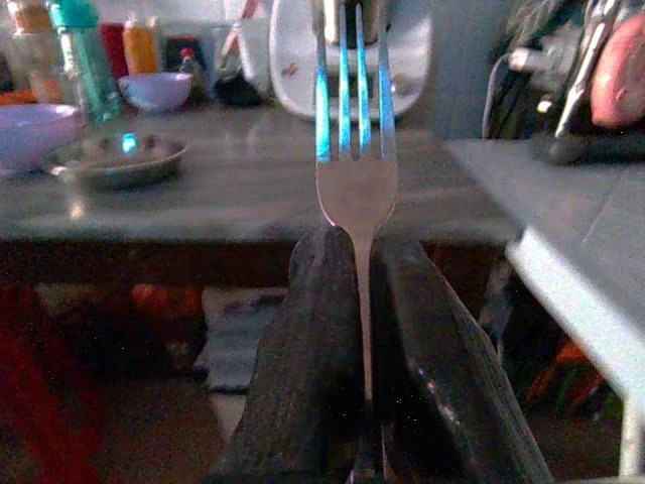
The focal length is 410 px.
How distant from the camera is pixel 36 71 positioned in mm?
636

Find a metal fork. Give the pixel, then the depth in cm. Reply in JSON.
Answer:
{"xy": [357, 187], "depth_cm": 11.1}

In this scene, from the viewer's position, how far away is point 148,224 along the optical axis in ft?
1.206

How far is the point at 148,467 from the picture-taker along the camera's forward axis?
34.86 inches

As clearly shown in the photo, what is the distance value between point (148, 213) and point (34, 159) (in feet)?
0.696

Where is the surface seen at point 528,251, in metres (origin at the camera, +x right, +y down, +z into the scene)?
(0.180, 0.014, 0.347)

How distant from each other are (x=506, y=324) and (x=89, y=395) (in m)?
0.920

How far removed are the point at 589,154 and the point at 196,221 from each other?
494mm

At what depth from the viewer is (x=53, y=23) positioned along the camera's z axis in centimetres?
67.8

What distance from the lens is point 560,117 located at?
2.124 feet

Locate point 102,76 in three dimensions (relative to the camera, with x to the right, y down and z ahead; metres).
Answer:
(-0.383, -0.282, 0.719)

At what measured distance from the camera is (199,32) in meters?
0.901

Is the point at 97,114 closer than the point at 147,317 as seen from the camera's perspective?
Yes

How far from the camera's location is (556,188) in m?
0.448

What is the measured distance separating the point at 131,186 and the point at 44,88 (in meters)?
0.363

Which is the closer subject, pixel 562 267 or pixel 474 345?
pixel 474 345

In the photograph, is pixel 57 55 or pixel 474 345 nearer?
pixel 474 345

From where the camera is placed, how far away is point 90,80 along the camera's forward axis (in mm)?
694
